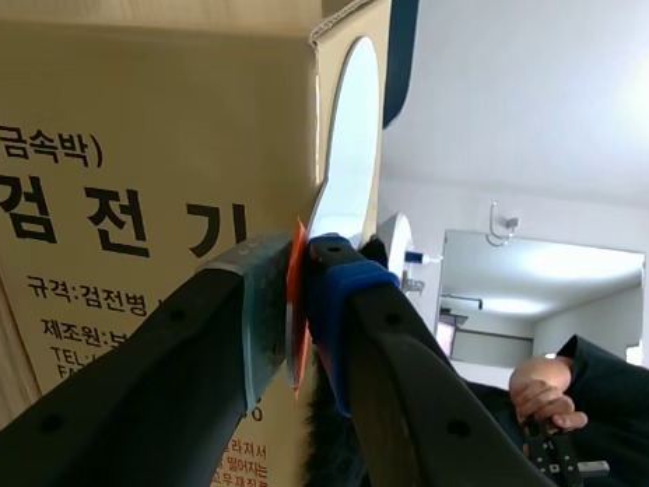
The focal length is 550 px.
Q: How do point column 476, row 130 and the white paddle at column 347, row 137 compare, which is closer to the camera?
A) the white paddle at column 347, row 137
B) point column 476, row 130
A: A
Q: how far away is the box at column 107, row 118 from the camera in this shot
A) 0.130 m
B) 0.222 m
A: A
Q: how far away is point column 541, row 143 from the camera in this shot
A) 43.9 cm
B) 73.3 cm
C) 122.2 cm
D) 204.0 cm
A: D
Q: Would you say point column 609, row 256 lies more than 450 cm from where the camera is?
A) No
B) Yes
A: A
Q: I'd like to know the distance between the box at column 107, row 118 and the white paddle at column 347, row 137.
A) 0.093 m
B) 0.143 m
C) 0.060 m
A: C
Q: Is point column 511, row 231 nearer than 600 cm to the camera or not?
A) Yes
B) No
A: A
